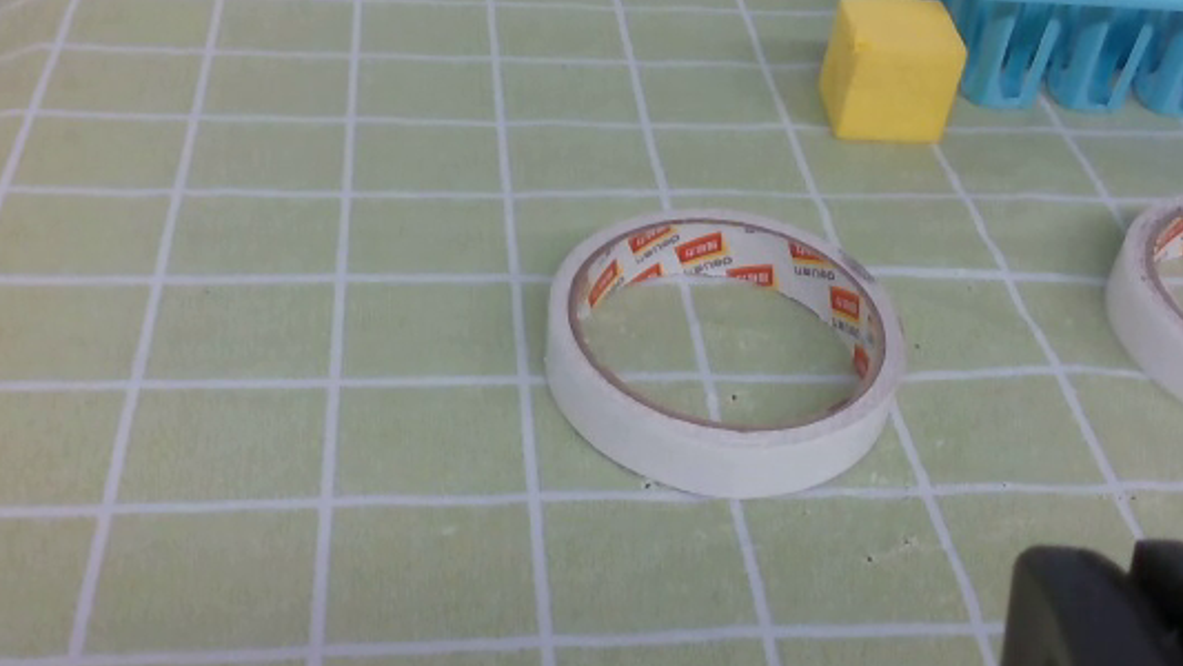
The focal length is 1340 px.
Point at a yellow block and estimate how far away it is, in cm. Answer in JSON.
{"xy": [895, 58], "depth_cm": 47.7}
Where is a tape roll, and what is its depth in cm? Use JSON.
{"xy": [693, 453], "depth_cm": 34.6}
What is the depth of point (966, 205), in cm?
47.6
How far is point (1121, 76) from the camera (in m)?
0.52
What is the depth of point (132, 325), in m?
0.38
